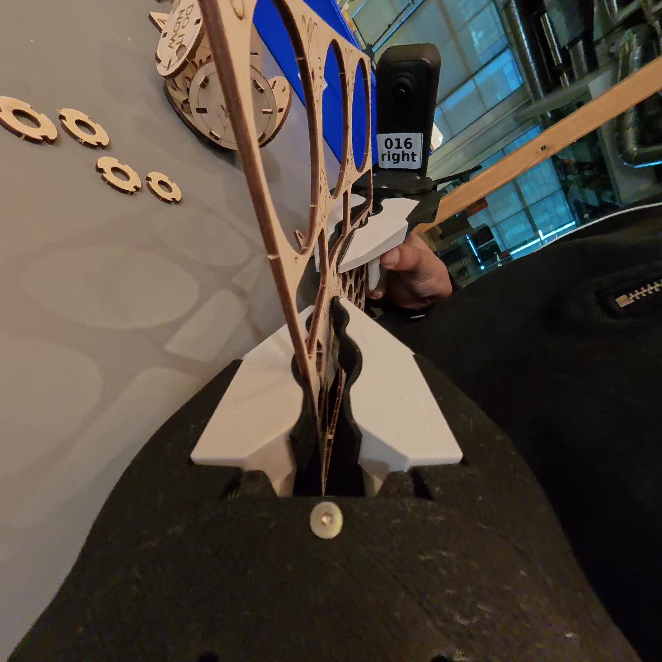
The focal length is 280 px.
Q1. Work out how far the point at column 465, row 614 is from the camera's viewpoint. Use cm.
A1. Approximately 4.0 centimetres.

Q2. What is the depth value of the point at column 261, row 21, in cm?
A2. Approximately 39.9 centimetres.

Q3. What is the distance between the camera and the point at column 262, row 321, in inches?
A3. Approximately 6.8 inches.

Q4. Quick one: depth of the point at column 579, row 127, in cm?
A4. Approximately 207.1 centimetres.

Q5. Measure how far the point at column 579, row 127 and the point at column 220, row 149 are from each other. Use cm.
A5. Approximately 302.0 centimetres.

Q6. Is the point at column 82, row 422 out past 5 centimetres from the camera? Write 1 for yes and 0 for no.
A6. 1

